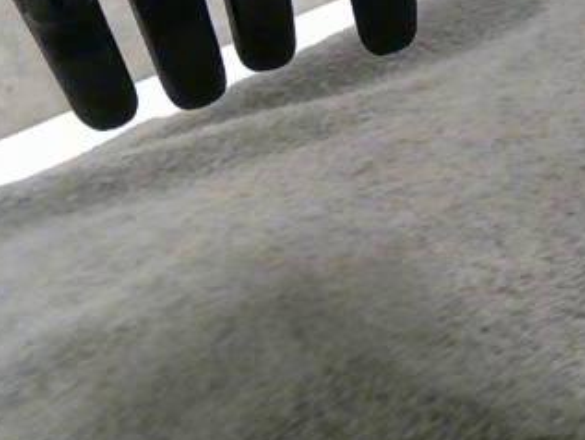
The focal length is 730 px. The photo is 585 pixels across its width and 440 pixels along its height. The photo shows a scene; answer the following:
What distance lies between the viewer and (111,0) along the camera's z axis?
706mm

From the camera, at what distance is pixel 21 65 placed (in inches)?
26.61

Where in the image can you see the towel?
[244, 411]

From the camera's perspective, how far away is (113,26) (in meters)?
0.713

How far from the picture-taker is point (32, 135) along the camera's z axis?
66.3cm
